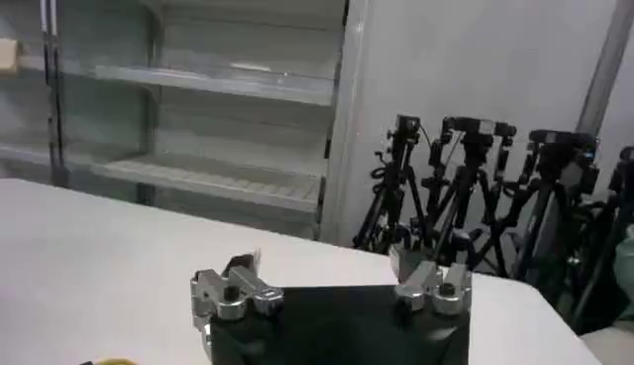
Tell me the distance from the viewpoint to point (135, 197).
That's 158.6 cm.
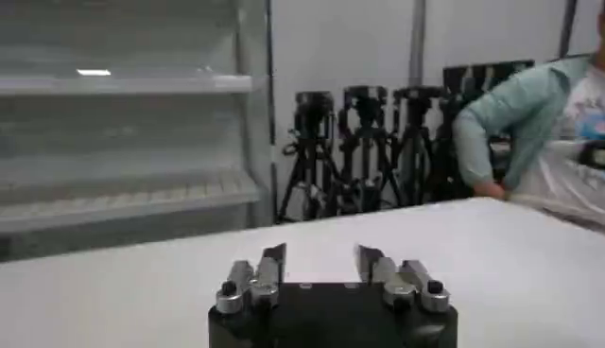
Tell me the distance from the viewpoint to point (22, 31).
That's 107.9 cm.
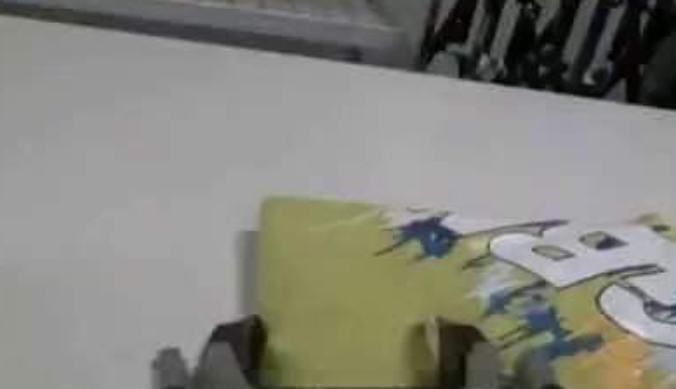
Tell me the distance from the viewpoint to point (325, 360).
That's 22.5 cm.
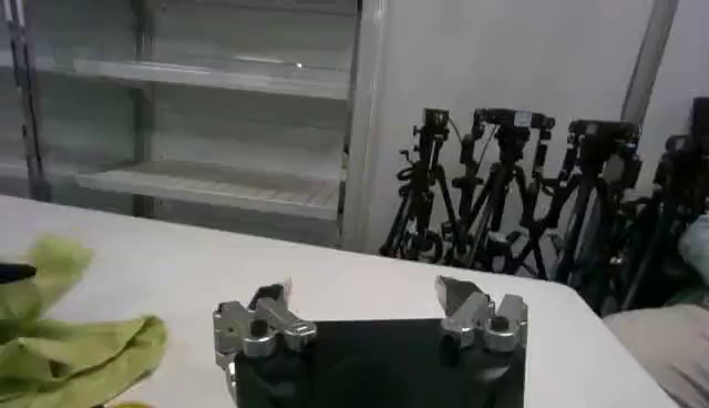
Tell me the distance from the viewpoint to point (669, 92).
That's 148.5 cm.
